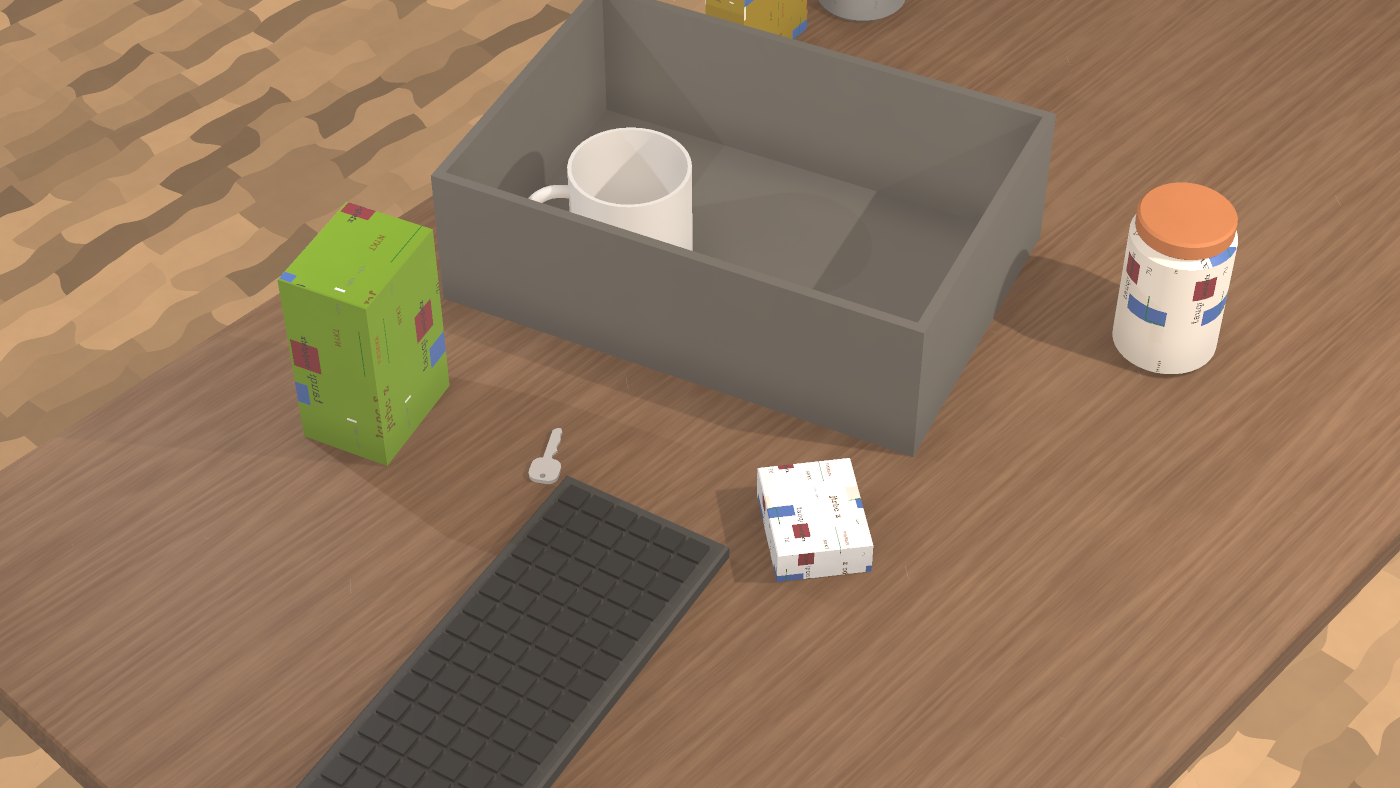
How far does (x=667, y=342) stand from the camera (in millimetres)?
1717

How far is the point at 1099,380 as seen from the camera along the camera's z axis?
173.5 centimetres

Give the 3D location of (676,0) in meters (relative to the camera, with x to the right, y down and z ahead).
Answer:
(-0.033, -0.560, 3.405)

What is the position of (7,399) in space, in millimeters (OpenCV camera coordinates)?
(-822, 7, 2841)

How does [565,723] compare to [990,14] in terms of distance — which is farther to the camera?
[990,14]

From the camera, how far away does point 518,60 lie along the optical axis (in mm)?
3306

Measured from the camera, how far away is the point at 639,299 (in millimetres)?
1700

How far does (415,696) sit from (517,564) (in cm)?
12.5

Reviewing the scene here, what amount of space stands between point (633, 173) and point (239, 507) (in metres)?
0.403

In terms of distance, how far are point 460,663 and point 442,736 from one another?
0.191ft

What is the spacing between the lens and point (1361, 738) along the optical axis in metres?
2.485

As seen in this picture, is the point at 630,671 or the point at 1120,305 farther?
the point at 1120,305

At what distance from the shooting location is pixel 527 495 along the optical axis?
5.432ft

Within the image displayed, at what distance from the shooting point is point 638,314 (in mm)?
1711

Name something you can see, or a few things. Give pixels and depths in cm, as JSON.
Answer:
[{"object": "keyboard", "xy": [529, 651], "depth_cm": 153.7}]

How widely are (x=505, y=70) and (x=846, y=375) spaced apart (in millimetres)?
1730

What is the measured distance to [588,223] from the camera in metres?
1.676

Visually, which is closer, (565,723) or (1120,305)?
(565,723)
